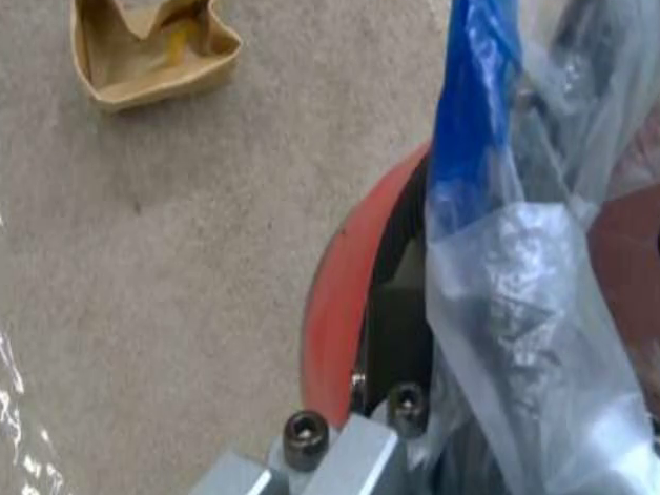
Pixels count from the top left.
> Depth of pixel x=293, y=161 from the viewer?
21.9in
> Please report the distance between the lens and pixel x=122, y=332.
18.6in
> What's the range from the camera to pixel x=368, y=11?
25.0in
